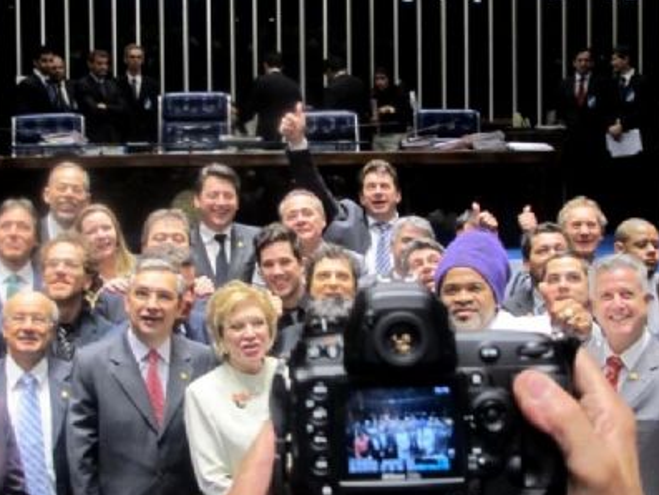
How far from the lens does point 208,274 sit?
20.0 ft

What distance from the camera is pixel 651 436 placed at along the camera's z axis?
3.96 m

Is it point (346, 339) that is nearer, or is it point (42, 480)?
point (346, 339)

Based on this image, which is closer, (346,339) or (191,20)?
(346,339)

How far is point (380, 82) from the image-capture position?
11994 millimetres

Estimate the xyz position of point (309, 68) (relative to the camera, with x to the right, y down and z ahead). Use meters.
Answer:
(-0.15, -1.31, 12.75)

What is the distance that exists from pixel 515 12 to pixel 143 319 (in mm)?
8578

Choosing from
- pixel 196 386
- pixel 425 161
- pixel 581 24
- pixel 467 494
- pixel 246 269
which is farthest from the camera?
pixel 581 24

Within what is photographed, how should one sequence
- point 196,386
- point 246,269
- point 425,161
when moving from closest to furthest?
point 196,386, point 246,269, point 425,161

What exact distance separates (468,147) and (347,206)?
322 cm

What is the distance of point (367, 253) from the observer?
6663mm

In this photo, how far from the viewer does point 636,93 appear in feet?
37.8

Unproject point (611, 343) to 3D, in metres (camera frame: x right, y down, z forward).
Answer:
(0.67, 0.23, 4.15)

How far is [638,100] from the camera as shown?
1154 cm

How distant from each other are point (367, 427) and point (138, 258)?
133 inches

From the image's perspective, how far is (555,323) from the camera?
13.5ft

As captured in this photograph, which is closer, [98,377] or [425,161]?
[98,377]

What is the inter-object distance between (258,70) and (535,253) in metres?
7.37

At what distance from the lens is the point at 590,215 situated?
238 inches

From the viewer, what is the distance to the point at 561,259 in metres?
4.70

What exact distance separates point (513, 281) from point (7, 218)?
165cm

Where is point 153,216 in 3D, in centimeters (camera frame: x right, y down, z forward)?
(-59, -10, 587)

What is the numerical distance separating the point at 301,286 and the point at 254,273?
707 mm
